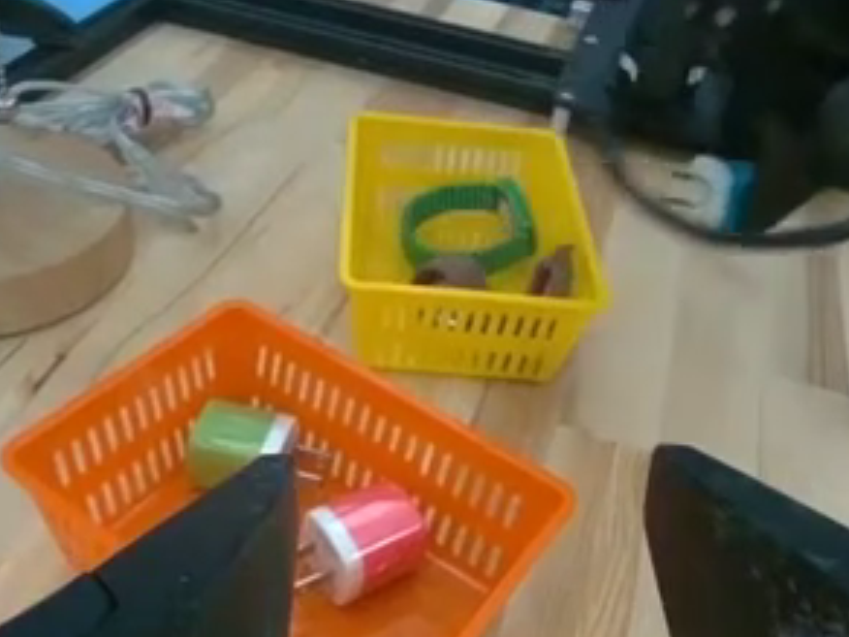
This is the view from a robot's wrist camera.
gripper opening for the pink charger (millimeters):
41
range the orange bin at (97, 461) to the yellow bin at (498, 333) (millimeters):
174
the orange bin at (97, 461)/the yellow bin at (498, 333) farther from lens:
yellow bin
